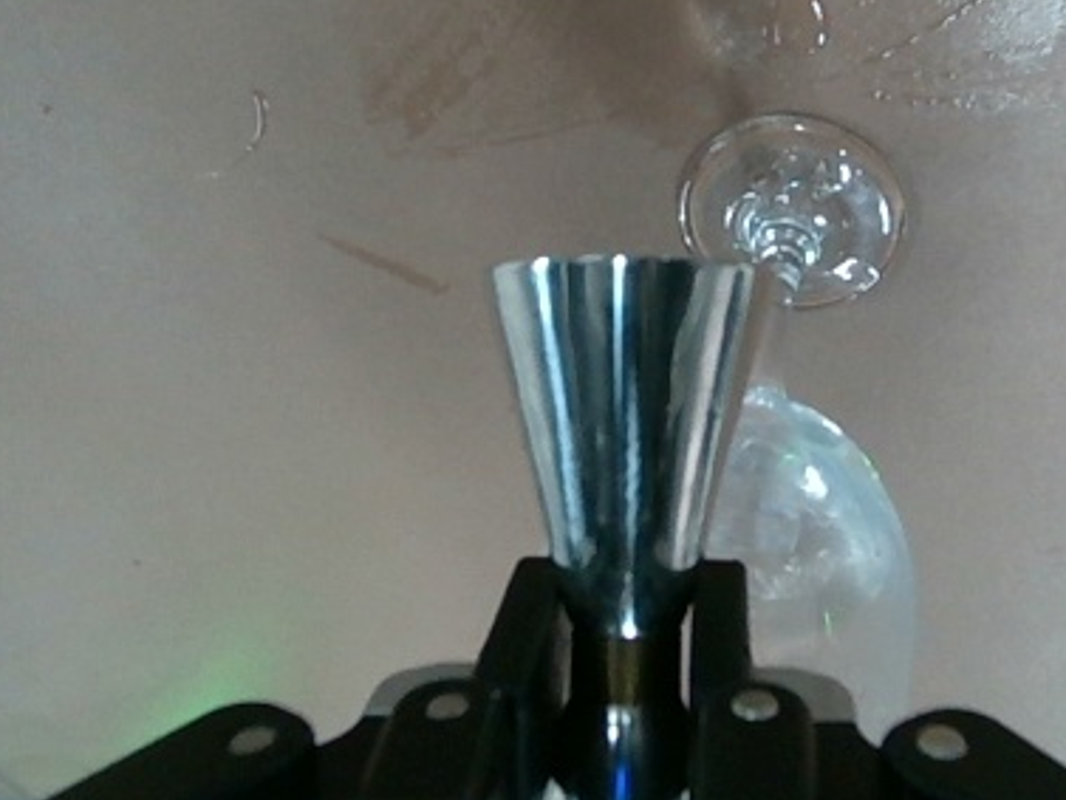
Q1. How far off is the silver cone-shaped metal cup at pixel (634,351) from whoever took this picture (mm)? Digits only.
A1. 136

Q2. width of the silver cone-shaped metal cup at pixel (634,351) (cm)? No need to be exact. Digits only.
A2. 3

